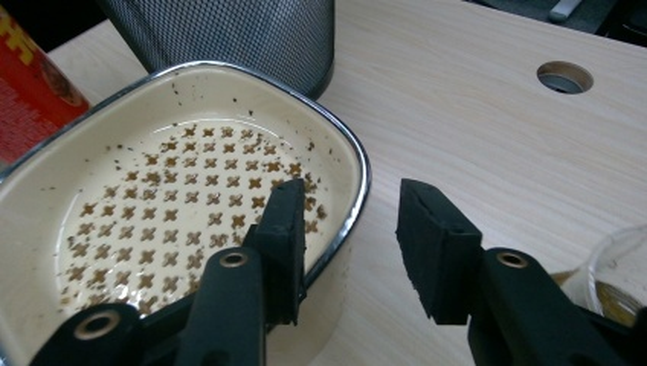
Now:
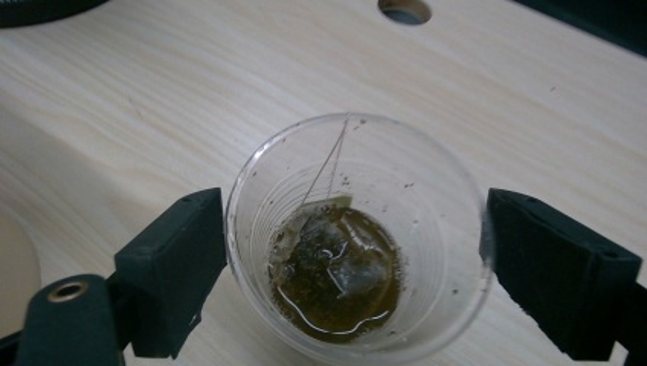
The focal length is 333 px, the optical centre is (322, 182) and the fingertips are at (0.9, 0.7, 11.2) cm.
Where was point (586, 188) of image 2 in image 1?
out of view
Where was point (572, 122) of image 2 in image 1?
out of view
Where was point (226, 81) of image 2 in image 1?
[430, 162]
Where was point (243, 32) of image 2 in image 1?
[428, 116]
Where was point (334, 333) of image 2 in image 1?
out of view
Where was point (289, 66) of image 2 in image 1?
[475, 143]
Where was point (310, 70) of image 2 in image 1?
[495, 146]
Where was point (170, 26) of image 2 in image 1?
[368, 115]
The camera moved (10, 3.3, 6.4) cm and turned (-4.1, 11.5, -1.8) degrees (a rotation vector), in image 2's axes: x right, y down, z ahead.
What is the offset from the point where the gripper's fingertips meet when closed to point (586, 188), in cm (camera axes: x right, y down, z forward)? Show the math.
In image 1: out of view, so can't triangulate
Estimated depth ≈ 21.6 cm
Right of the camera ≈ 17.3 cm
Down from the camera ≈ 0.4 cm
From the fingertips = (right, down, depth) - fingertips = (17.3, 0.4, 21.6) - (0.9, 0.7, 11.2) = (16.4, -0.3, 10.4) cm
Between the fingers? no
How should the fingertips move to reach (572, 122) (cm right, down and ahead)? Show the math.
In image 1: out of view, so can't triangulate
Estimated depth ≈ 24.5 cm
Right of the camera ≈ 18.6 cm
Down from the camera ≈ -4.5 cm
From the fingertips = (right, down, depth) - fingertips = (18.6, -4.5, 24.5) - (0.9, 0.7, 11.2) = (17.7, -5.2, 13.3) cm
Between the fingers? no
